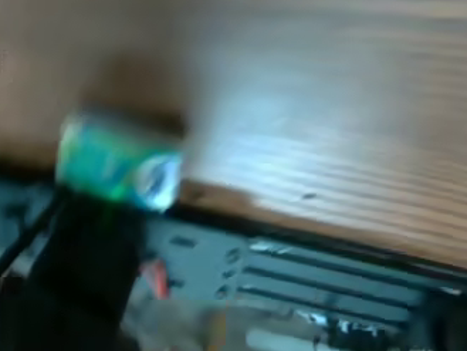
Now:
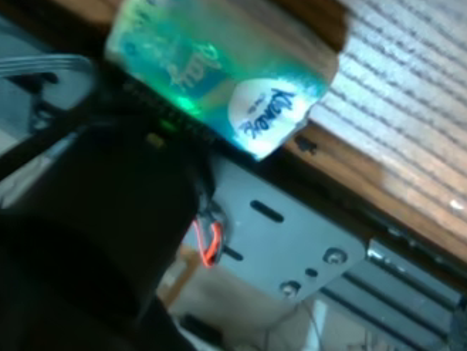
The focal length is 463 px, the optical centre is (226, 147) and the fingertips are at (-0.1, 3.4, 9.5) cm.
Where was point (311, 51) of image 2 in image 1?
[166, 134]
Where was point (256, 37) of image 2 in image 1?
[132, 137]
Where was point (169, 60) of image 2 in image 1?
[93, 171]
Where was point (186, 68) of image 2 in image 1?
[104, 172]
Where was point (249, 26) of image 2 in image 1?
[127, 132]
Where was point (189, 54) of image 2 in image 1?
[103, 163]
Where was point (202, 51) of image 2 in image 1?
[109, 158]
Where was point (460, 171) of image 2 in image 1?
[285, 178]
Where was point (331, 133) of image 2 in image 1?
[205, 181]
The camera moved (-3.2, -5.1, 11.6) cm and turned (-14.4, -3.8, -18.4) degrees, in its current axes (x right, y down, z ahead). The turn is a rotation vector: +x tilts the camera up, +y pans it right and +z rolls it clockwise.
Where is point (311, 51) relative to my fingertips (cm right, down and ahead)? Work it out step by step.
In image 1: (166, 134)
Lens distortion: small
Corrected for the turn = (166, 134) rotated by (14.4, 3.8, 18.4) degrees = (221, 2)
Disparity in x = 221 - 311 = -90 px
Pixels from centre = 221 - 226 = -5 px
Depth = (focal length × move right - pixels from centre × move ahead) / disparity = (463 × (-3.2) - (-5) × 11.6) / (-90) = (-1481.6 - (-58)) / (-90) = -1423.6 / (-90) = 15.8 cm
Right of the camera = (x - centre x) × depth / focal length = (311 - 226) × 15.8 / 463 = 2.9 cm
Down from the camera = (y - centre y) × depth / focal length = (51 - 147) × 15.8 / 463 = -3.3 cm
From the fingertips = (right, down, depth) - fingertips = (2.9, -3.3, 15.8) - (-0.1, 3.4, 9.5) = (3.0, -6.7, 6.3) cm
Would closing now pinch that exact spot? no
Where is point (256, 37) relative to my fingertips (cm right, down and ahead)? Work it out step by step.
In image 1: (132, 137)
Lens distortion: small
Corrected for the turn = (132, 137) rotated by (14.4, 3.8, 18.4) degrees = (187, -6)
Disparity in x = 187 - 256 = -69 px
Pixels from centre = 187 - 226 = -39 px
Depth = (focal length × move right - pixels from centre × move ahead) / disparity = (463 × (-3.2) - (-39) × 11.6) / (-69) = (-1481.6 - (-452.4)) / (-69) = -1029.2 / (-69) = 14.9 cm
Right of the camera = (x - centre x) × depth / focal length = (256 - 226) × 14.9 / 463 = 1.0 cm
Down from the camera = (y - centre y) × depth / focal length = (37 - 147) × 14.9 / 463 = -3.5 cm
From the fingertips = (right, down, depth) - fingertips = (1.0, -3.5, 14.9) - (-0.1, 3.4, 9.5) = (1.1, -6.9, 5.4) cm
Would closing now pinch that exact spot? no
